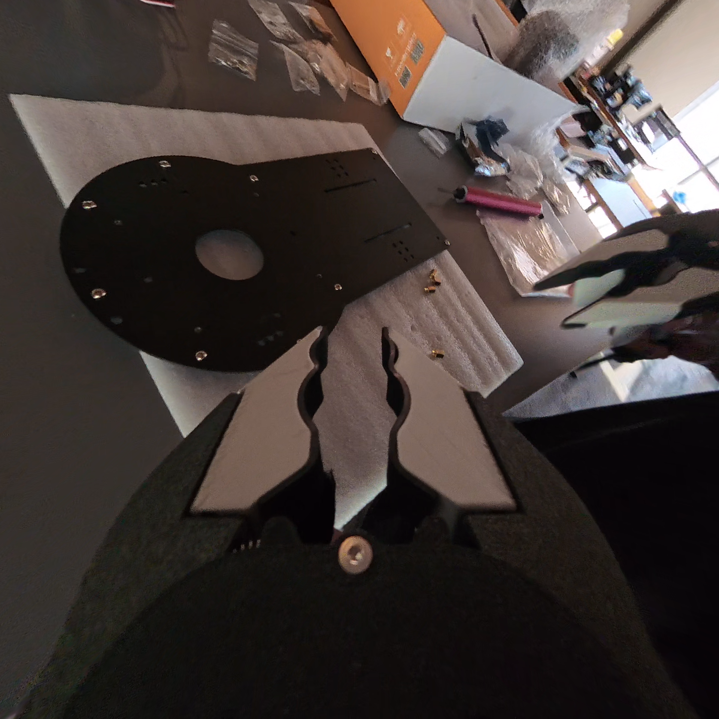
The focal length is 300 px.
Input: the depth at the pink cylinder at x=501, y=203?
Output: The depth is 38.8 centimetres.
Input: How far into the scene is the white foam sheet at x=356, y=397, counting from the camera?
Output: 20.1 centimetres, roughly.
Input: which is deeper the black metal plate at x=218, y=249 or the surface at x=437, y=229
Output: The surface at x=437, y=229 is further.
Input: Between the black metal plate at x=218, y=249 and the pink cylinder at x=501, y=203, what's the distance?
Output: Roughly 36.0 centimetres.
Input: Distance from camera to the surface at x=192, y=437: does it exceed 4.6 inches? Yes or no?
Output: No.
